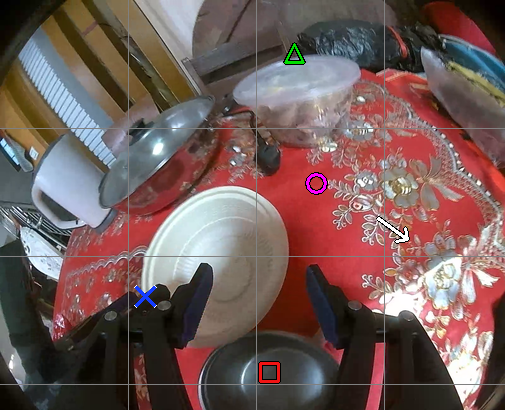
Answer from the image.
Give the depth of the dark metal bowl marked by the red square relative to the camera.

11.9 centimeters.

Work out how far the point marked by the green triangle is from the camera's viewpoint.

51.8 centimeters.

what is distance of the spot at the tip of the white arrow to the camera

13.6 centimeters.

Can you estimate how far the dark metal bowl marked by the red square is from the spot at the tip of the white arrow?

16.4 centimeters.

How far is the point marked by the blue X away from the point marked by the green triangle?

80.4 centimeters.

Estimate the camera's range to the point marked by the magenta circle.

20.8 centimeters.

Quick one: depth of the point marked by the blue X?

12.6 centimeters.

